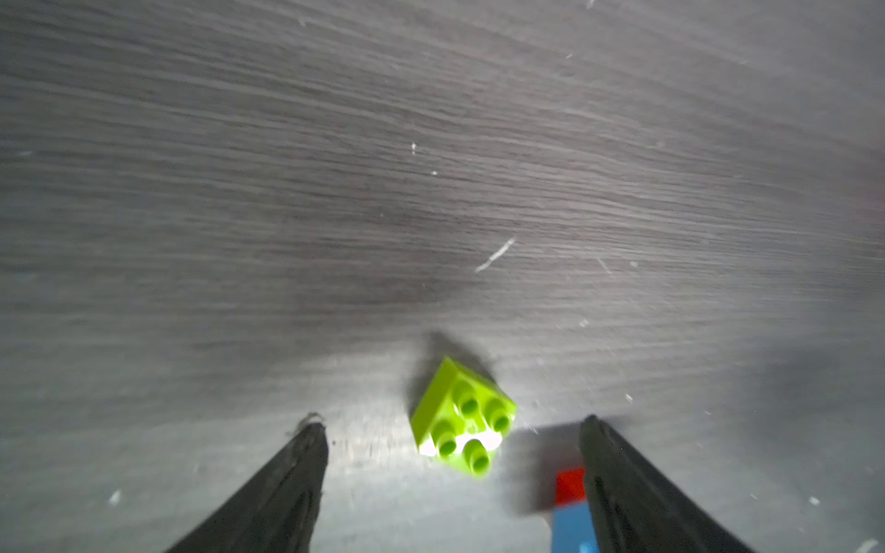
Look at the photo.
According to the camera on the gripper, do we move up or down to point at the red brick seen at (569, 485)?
down
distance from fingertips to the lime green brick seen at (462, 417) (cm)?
about 2.4 cm
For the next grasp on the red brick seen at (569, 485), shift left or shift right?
right
